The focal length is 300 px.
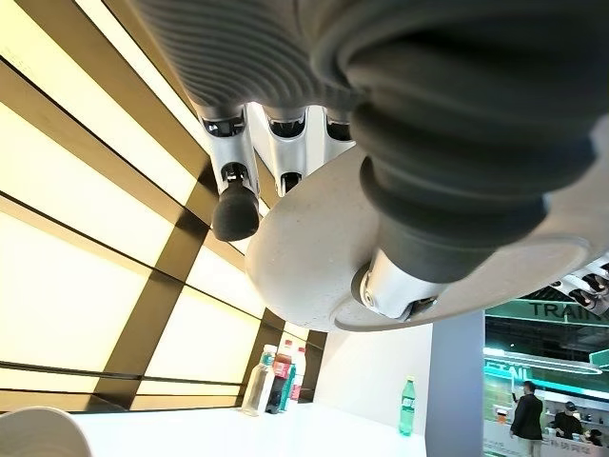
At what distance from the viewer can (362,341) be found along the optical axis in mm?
1549

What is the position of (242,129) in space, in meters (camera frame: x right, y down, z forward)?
(-0.026, -0.045, 0.115)

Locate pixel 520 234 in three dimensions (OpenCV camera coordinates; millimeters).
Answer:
(48, -3, 68)

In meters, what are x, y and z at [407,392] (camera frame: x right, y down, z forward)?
(0.422, 0.627, 1.287)

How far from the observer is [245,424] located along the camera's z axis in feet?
2.590

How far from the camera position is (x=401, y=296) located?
0.334 ft

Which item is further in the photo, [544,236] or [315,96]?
[544,236]

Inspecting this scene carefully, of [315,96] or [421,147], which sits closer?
[421,147]

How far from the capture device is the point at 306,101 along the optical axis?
81mm

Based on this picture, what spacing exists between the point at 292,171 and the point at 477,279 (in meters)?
0.115

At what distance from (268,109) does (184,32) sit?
1.90 inches

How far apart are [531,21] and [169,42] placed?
0.241 feet

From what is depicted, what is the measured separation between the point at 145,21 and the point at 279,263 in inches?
3.33

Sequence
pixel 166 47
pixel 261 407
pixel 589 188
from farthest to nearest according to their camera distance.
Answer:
pixel 261 407
pixel 589 188
pixel 166 47

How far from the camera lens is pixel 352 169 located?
91 mm

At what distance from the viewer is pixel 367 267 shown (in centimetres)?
11.5

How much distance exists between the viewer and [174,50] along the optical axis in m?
0.073

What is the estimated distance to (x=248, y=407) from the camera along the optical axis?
88.7 cm

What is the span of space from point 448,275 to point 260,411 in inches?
37.60

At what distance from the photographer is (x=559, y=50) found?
0.045m

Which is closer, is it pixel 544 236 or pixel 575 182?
pixel 575 182

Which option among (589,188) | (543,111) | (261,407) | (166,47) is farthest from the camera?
(261,407)

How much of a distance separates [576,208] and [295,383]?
1.127 metres
